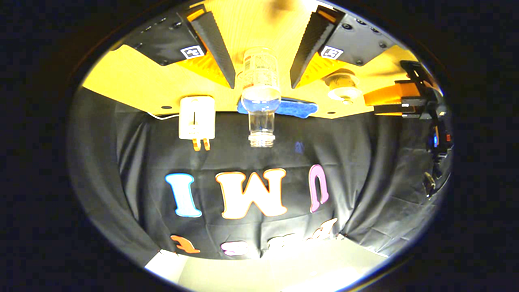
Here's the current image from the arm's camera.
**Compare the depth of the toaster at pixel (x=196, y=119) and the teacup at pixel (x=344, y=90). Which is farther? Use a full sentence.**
Of the toaster at pixel (x=196, y=119) and the teacup at pixel (x=344, y=90), the camera is farther from the toaster.

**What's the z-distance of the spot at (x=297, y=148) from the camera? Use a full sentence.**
The depth of the spot at (x=297, y=148) is 765 millimetres.

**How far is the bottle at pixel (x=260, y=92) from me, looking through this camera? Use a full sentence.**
From the viewpoint of this photo, the bottle at pixel (x=260, y=92) is 162 millimetres away.

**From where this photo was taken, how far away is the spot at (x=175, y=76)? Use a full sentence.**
The spot at (x=175, y=76) has a depth from the camera of 239 millimetres.

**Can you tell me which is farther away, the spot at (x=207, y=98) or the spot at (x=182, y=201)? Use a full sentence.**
Seen from the camera, of the spot at (x=207, y=98) and the spot at (x=182, y=201) the further one is the spot at (x=182, y=201).

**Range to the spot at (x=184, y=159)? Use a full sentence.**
From where the picture was taken, the spot at (x=184, y=159) is about 582 millimetres away.

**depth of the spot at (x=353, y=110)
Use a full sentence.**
The range from the camera to the spot at (x=353, y=110) is 583 millimetres.

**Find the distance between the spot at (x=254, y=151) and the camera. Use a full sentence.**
Measured from the camera, the spot at (x=254, y=151) is 687 millimetres away.

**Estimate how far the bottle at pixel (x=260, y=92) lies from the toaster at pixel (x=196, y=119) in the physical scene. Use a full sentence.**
The distance separating the toaster at pixel (x=196, y=119) and the bottle at pixel (x=260, y=92) is roughly 311 millimetres.

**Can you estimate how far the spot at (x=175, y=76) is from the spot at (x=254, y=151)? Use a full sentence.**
Going straight from the spot at (x=254, y=151) to the spot at (x=175, y=76) covers 543 millimetres.

